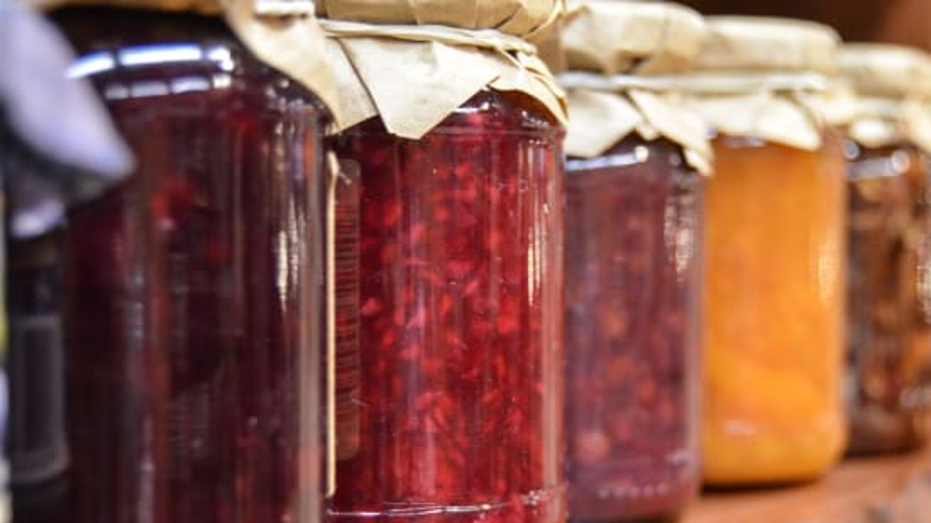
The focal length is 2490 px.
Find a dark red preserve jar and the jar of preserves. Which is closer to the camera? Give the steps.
Dark red preserve jar: pixel (449, 349), depth ≈ 52.8 cm
Jar of preserves: pixel (771, 254), depth ≈ 69.5 cm
Comparison: 52.8 < 69.5
Closer: dark red preserve jar
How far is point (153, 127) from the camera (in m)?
0.448
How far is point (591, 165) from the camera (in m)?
0.604
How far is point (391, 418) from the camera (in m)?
0.526
